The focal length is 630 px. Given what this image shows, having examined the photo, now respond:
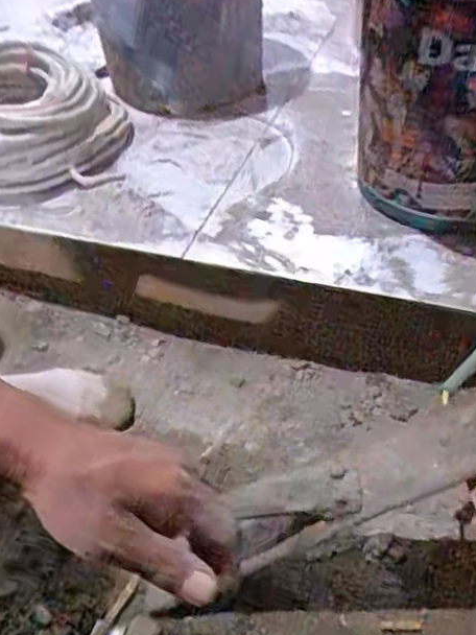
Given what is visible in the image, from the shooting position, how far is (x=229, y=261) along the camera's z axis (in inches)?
33.00

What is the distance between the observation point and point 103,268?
0.94 meters

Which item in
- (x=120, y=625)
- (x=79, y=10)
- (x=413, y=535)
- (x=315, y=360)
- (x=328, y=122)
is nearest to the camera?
(x=120, y=625)

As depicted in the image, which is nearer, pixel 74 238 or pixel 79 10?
pixel 74 238

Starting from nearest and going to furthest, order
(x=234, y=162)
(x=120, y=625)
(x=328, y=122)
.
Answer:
(x=120, y=625) → (x=234, y=162) → (x=328, y=122)

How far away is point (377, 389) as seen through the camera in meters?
0.83

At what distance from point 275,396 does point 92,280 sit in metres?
0.33

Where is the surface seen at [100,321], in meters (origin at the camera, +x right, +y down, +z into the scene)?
(-0.204, 0.008, 0.955)

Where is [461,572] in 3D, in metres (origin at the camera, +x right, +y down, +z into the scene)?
(0.242, 0.275, 0.643)

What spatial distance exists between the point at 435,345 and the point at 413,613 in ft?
1.09

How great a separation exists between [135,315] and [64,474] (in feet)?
2.14

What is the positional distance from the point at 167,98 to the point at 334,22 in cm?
45.6

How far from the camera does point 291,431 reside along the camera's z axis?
779mm

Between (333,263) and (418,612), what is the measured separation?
0.42 m

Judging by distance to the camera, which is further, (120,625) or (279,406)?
(279,406)

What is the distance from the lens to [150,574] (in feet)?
1.06

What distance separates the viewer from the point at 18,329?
0.97 meters

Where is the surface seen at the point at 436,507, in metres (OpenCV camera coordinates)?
(0.232, 0.221, 0.704)

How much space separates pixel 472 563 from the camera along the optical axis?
0.65 metres

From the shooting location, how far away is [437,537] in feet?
2.23

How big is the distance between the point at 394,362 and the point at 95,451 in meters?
0.58

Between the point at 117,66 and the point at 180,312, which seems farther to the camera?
the point at 117,66

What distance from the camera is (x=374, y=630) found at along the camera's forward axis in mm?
599
